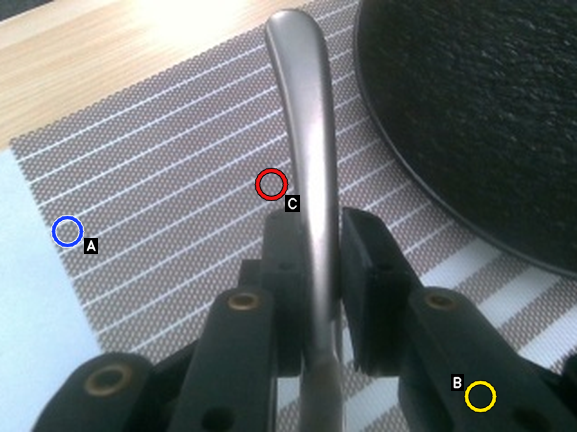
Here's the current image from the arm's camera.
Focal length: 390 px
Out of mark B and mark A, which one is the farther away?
Mark A
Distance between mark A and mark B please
16.7 cm
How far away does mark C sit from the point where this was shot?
17.7 cm
